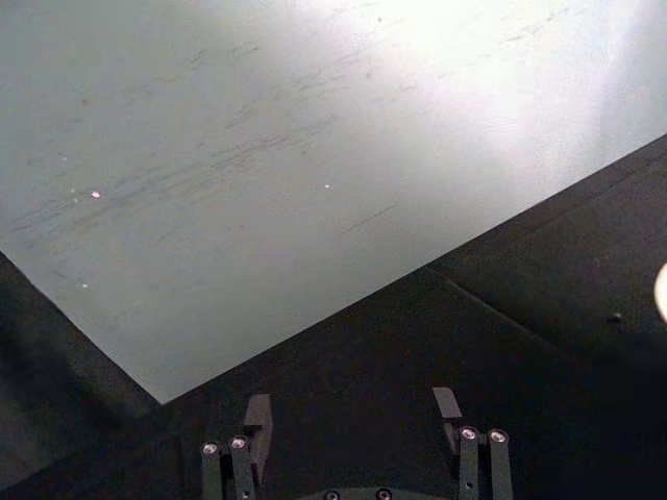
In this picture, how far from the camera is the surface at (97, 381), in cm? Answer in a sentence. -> Looking through the camera, the surface at (97, 381) is about 55.9cm away.
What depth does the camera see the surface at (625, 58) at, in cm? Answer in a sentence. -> Seen from the camera, the surface at (625, 58) lies at a depth of 82.3cm.
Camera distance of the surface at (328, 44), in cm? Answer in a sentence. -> Seen from the camera, the surface at (328, 44) lies at a depth of 62.3cm.
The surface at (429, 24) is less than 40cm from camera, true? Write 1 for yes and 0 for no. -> 0
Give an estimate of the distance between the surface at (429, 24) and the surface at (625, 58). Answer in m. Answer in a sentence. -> The distance separating the surface at (429, 24) and the surface at (625, 58) is roughly 0.462m.
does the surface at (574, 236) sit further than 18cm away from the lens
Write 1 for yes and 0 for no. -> 1
